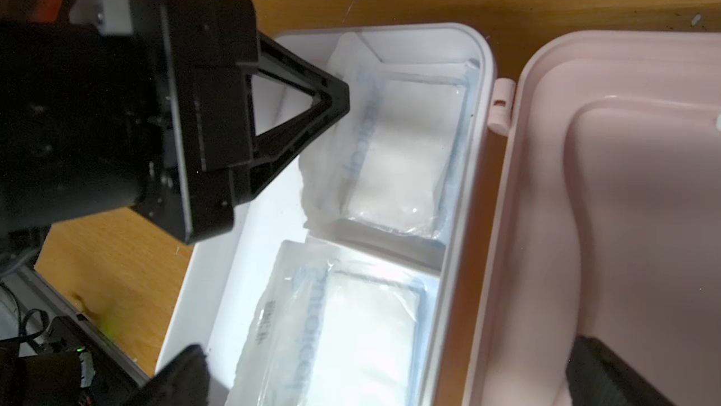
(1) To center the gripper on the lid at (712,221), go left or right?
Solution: Right.
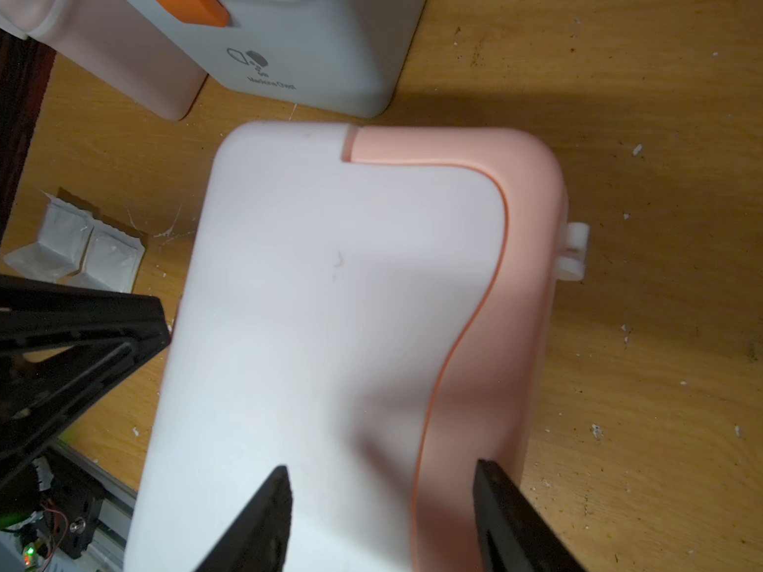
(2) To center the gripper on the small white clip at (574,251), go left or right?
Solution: Right.
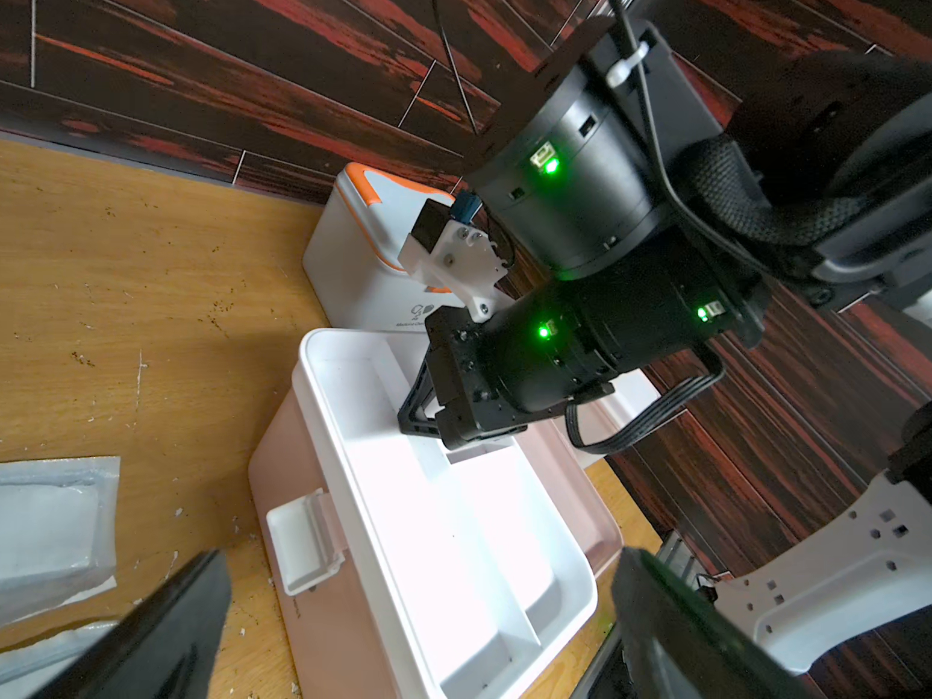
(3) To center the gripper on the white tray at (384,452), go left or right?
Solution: Left.
